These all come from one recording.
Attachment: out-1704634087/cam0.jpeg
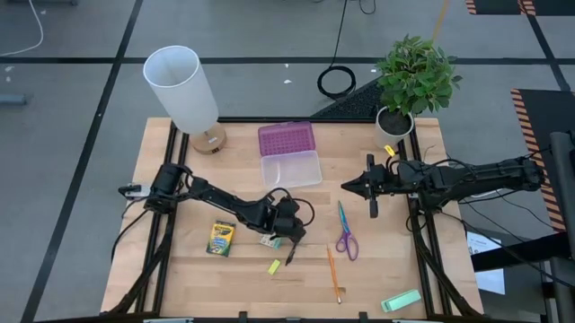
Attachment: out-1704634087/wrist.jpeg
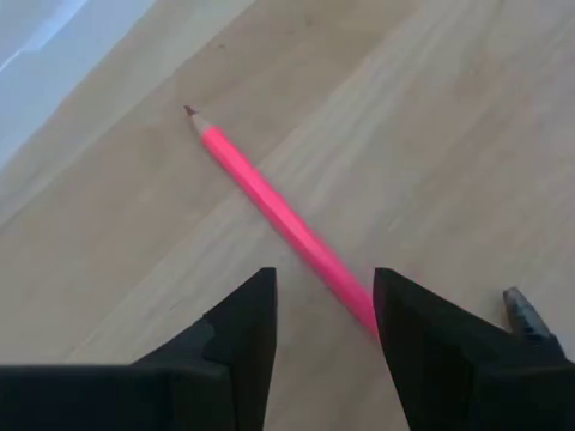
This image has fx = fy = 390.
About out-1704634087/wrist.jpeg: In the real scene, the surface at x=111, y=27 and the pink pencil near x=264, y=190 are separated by 0.08 metres, point to point.
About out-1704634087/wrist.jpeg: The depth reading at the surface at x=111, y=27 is 0.14 metres.
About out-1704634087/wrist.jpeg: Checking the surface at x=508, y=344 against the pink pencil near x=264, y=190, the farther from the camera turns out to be the pink pencil near x=264, y=190.
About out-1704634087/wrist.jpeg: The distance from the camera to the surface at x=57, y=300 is 0.12 metres.
